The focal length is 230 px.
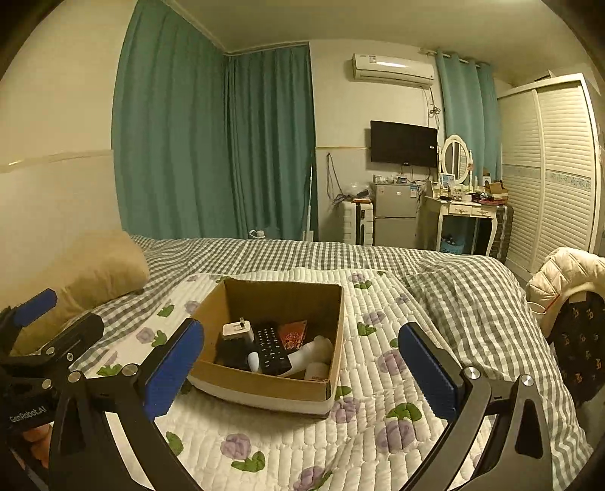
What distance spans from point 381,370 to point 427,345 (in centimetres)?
27.0

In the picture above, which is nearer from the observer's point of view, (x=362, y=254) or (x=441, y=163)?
(x=362, y=254)

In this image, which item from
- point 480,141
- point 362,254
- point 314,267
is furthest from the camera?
point 480,141

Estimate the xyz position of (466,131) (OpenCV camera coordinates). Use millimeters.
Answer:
(1798, -1341, 1817)

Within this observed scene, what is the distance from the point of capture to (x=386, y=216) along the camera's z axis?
6.505 ft

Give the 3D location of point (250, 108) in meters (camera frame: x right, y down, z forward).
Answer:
(-0.573, -1.598, 2.167)

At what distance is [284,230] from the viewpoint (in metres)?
2.558

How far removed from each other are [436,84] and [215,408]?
120.52 inches

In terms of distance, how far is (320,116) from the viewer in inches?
83.07

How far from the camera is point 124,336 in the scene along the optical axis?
300 mm

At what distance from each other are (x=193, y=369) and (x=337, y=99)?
2533mm

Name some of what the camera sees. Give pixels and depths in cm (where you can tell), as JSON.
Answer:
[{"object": "chair", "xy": [563, 275]}, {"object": "open cardboard box", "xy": [280, 298], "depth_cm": 40.4}, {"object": "white plug adapter", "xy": [238, 329], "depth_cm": 37.2}, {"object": "tan pillow", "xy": [102, 267], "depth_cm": 32.3}, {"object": "checked bedspread", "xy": [454, 279], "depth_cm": 36.2}, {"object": "black remote", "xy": [270, 351], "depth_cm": 33.3}]

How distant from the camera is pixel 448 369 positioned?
0.064 meters

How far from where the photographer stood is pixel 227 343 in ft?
1.174

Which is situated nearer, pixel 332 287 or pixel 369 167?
pixel 332 287

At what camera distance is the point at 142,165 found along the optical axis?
3.481 ft

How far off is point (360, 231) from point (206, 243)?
4.935ft

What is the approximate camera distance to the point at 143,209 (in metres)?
1.118
